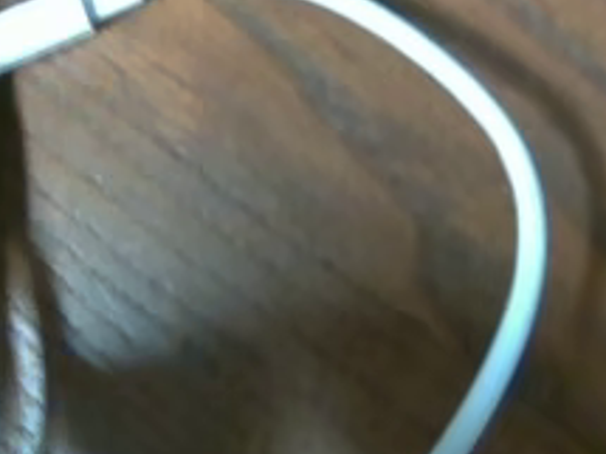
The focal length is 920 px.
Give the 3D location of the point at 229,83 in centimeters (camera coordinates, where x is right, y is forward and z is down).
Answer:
(-1.1, 13.1, -2.0)

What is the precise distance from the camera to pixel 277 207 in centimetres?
12.9

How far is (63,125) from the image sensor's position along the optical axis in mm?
133

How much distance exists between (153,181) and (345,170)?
2.7 cm

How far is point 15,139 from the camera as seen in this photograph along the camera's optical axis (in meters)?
0.133

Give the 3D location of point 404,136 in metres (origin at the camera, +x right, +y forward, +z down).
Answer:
(0.013, 0.128, -0.012)

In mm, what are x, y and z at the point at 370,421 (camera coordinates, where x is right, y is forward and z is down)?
(9, 125, 27)

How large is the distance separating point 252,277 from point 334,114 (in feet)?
0.083

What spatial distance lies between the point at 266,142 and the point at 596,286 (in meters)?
0.048

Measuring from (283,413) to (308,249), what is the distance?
0.90 inches

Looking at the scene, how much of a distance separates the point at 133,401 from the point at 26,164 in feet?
0.126

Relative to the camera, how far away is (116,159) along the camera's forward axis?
132 millimetres

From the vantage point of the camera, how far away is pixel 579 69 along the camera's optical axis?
0.127 m

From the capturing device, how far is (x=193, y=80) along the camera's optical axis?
5.18 inches

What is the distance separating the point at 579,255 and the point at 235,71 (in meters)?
0.053

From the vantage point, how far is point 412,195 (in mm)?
127

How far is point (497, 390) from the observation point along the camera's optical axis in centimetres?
12.4

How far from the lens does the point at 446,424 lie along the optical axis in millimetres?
124
